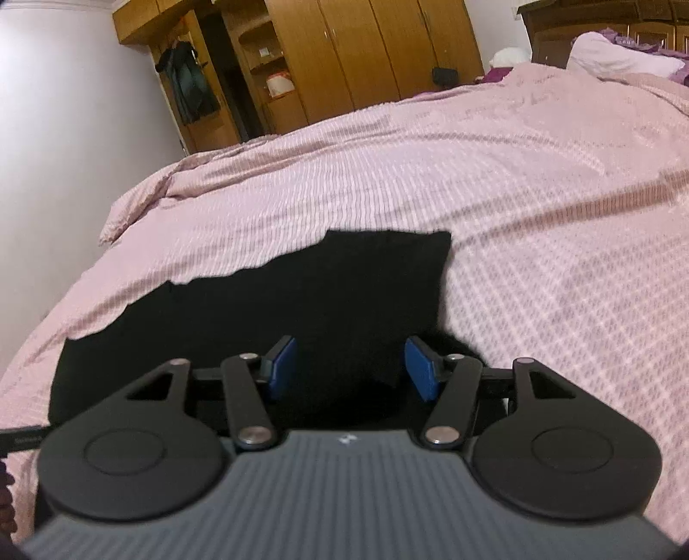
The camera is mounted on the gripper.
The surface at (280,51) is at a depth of 249 cm.
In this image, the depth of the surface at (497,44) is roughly 184 cm.
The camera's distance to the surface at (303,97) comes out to 243 cm.
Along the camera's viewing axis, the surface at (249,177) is 89 cm out.
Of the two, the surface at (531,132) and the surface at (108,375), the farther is the surface at (531,132).
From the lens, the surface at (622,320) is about 16 cm away.
